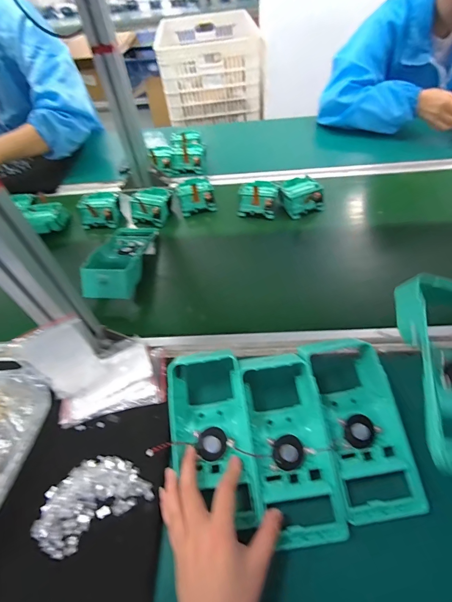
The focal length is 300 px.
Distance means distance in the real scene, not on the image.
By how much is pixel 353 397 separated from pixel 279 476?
12.9 cm

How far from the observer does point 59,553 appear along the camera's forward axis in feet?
0.964

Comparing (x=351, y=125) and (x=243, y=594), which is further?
(x=351, y=125)

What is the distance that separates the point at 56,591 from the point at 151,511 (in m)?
0.103

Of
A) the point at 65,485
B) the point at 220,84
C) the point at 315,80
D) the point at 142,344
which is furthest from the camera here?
the point at 315,80

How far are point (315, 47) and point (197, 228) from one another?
1464 mm

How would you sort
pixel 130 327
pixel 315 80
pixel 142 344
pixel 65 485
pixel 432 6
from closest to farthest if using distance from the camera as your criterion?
pixel 65 485, pixel 142 344, pixel 130 327, pixel 432 6, pixel 315 80

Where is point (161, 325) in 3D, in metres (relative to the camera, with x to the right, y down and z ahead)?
(-0.103, 0.039, 0.484)

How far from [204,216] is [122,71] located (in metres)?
0.290

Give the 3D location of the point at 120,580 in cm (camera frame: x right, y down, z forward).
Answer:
(-9.9, 26.4, 28.6)

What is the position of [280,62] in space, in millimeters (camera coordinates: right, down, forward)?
(287, -1247, 1588)

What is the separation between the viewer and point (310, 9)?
1.376m

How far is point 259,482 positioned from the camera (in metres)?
0.307

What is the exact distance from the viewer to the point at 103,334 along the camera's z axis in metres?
0.424

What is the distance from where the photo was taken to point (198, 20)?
5.370 ft

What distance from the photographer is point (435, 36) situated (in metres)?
0.759

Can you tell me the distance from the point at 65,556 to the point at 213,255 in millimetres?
466

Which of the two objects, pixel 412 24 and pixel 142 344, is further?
pixel 412 24

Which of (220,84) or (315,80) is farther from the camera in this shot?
(315,80)

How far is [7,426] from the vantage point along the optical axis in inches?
14.86

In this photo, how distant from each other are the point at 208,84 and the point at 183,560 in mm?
1621

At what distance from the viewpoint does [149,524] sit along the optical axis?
30.5 centimetres

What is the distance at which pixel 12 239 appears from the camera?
270mm
